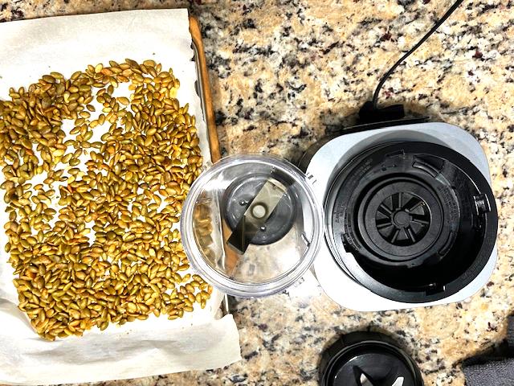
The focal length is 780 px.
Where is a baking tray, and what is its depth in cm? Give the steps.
Location: (206, 104)
Endpoints: (194, 18), (228, 312)
Size in pixels = sqrt((228 - 194)**2 + (312 - 18)**2) = 296 px
Physical size ~ 23.9 cm
Distance = focal length * physical size / size in pixels = 780 * 23.9 / 296 = 63.0 cm
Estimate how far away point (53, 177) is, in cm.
65.1
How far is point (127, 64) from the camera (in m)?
0.639
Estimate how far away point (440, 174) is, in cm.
58.1
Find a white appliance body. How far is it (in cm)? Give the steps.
Location: (343, 156)
Endpoints: (354, 309), (412, 124)
Size in pixels = sqrt((412 - 354)**2 + (309 - 124)**2) = 194 px
Physical size ~ 14.9 cm
Distance = focal length * physical size / size in pixels = 780 * 14.9 / 194 = 59.9 cm
